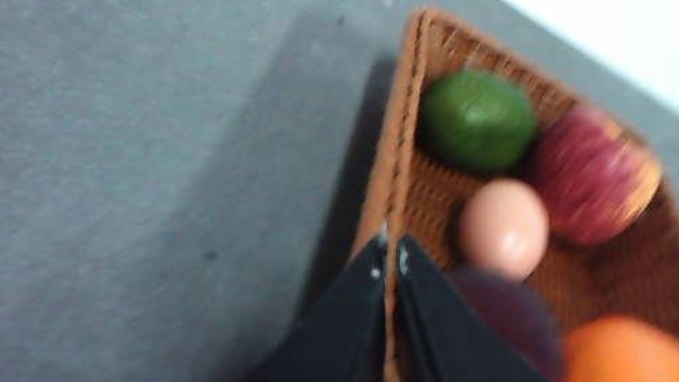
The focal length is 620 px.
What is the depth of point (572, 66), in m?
0.702
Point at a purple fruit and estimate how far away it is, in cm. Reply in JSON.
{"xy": [517, 320], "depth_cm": 21.1}
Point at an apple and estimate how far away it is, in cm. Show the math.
Pixel: (595, 176)
Edge pixels: (539, 141), (634, 220)
Size in the image = √((634 − 539)² + (220 − 141)²) = 124 px
Actual size ≈ 6.9 cm
Distance = focal length × actual size ÷ size in the image = 620 × 6.9 ÷ 124 = 34.5 cm
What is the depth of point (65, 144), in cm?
25.3
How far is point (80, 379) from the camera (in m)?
0.193
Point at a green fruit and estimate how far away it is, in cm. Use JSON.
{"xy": [477, 121], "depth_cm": 34.4}
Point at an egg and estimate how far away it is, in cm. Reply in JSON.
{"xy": [503, 228], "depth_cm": 29.4}
